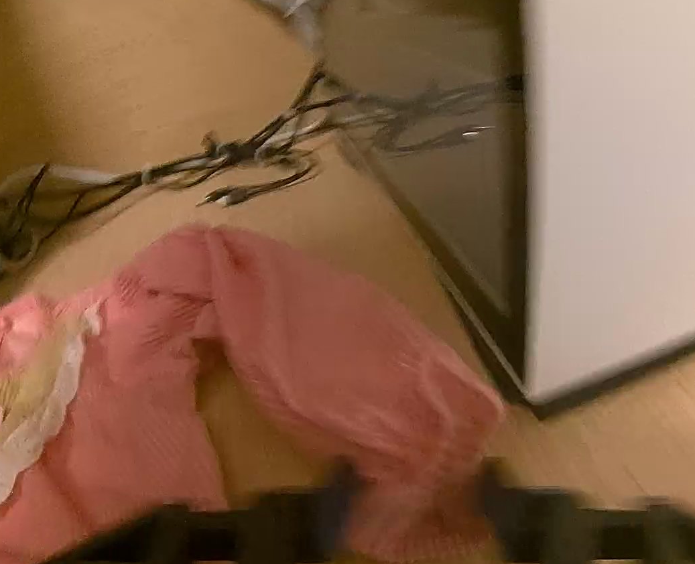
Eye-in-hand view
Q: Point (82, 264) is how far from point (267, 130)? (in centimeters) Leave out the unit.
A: 22.5
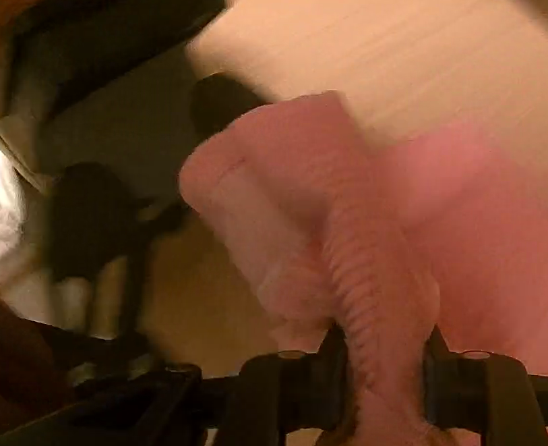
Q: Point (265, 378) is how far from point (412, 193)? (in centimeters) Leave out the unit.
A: 22.2
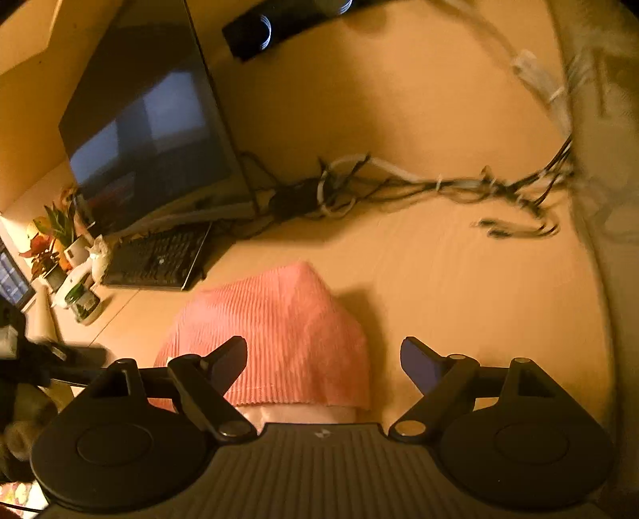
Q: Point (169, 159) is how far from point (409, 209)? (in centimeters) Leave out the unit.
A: 38.1
